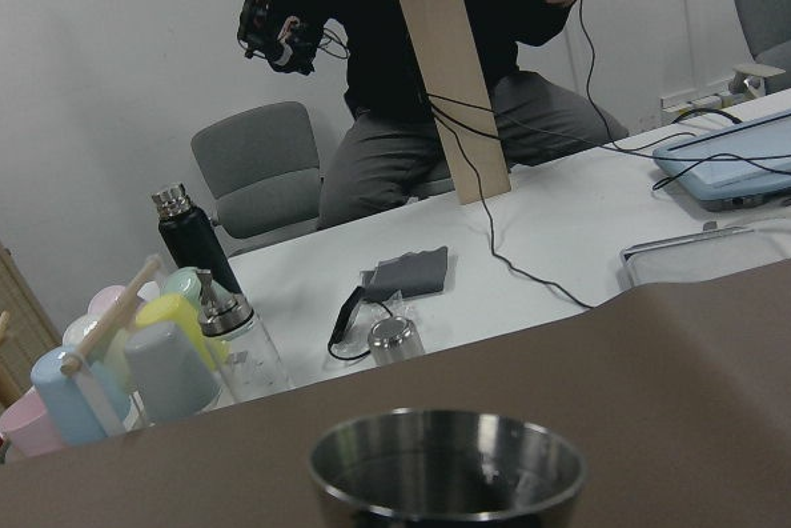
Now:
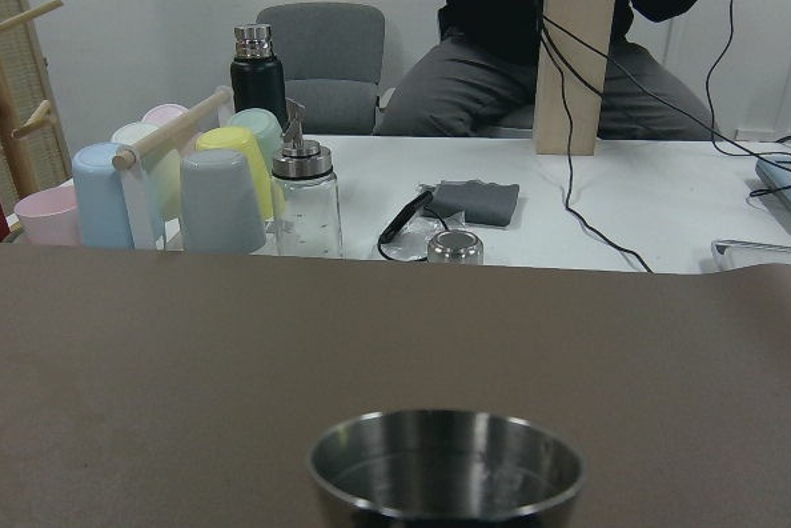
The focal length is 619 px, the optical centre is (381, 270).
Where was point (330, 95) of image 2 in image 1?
[279, 191]
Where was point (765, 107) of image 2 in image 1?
[678, 72]
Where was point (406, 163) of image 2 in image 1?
[347, 252]
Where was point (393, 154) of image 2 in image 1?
[334, 245]
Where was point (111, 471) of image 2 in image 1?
out of view
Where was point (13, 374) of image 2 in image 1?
out of view
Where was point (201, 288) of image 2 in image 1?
[163, 461]
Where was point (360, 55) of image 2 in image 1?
[294, 147]
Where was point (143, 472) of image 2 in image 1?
out of view
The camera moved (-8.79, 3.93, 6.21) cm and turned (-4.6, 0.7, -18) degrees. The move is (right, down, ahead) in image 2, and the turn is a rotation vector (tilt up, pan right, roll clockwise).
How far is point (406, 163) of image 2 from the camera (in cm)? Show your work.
Match in image 1: (347, 252)
Lens distortion: small
Corrected for the turn = (347, 252) rotated by (4.6, -0.7, 18) degrees = (354, 192)
Disparity in x = 354 - 406 = -52 px
Pixels from centre = 354 - 381 = -27 px
Depth = (focal length · move right - pixels from centre · move ahead) / disparity = (619 · (-8.79) - (-27) · 6.21) / (-52) = (-5441.01 - (-167.67)) / (-52) = -5273.34 / (-52) = 101.4 cm
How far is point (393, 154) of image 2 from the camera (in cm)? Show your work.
Match in image 1: (334, 245)
Lens distortion: small
Corrected for the turn = (334, 245) rotated by (4.6, -0.7, 18) degrees = (344, 181)
Disparity in x = 344 - 393 = -49 px
Pixels from centre = 344 - 381 = -37 px
Depth = (focal length · move right - pixels from centre · move ahead) / disparity = (619 · (-8.79) - (-37) · 6.21) / (-49) = (-5441.01 - (-229.77)) / (-49) = -5211.24 / (-49) = 106.4 cm
